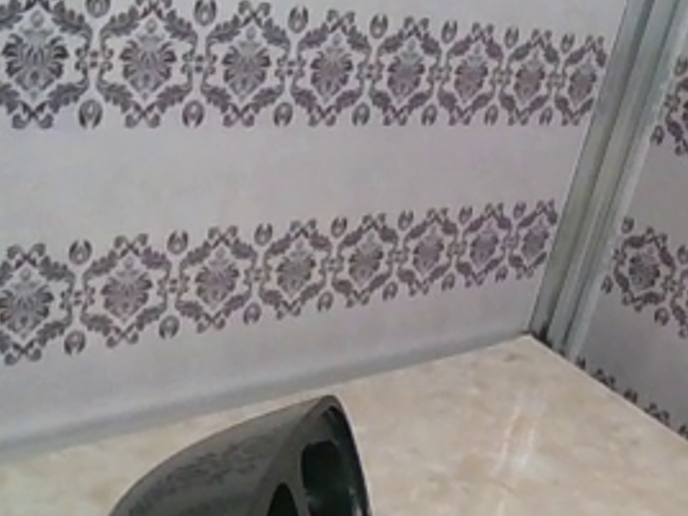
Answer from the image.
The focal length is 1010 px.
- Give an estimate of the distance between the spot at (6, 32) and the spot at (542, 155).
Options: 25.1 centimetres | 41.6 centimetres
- 41.6 centimetres
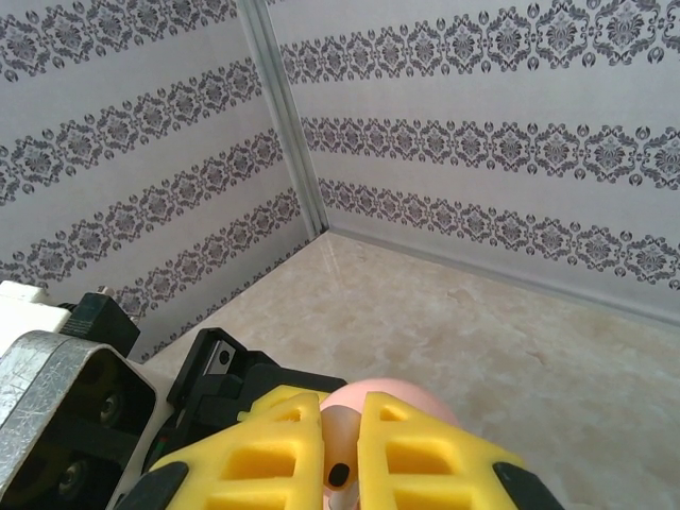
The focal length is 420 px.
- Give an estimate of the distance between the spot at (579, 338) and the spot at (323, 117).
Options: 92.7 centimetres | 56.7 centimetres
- 56.7 centimetres
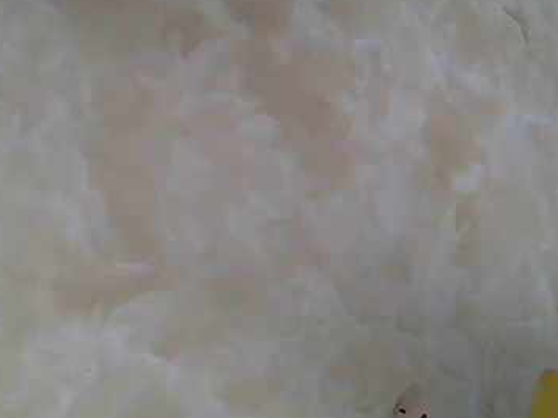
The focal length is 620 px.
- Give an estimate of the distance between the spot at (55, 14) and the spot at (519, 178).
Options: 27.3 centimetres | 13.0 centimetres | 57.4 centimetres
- 27.3 centimetres
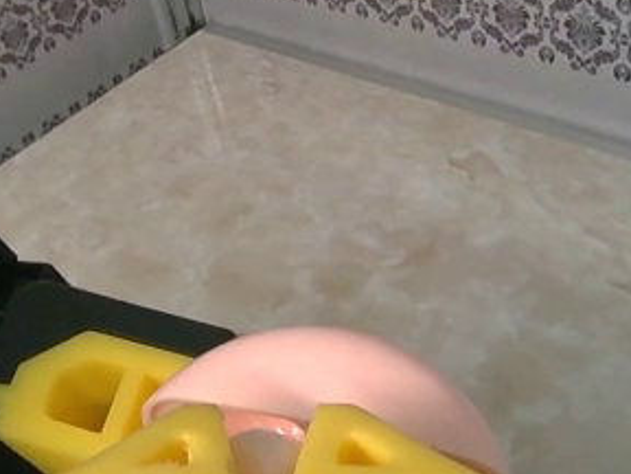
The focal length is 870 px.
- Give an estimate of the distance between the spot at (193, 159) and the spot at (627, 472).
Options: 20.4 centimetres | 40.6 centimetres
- 40.6 centimetres
